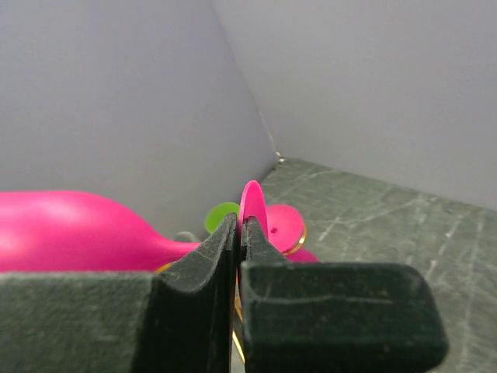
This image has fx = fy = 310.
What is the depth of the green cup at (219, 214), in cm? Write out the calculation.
Real span ≈ 8.1 cm
Edges: (204, 226), (235, 203)
Span in pixels = √((235 - 204)² + (226 - 203)²) = 39 px
Distance from the camera = focal length × real span / span in pixels = 310 × 8.1 / 39 = 64.4 cm
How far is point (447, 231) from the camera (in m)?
0.604
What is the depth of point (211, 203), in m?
0.869
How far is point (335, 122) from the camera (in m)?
0.731
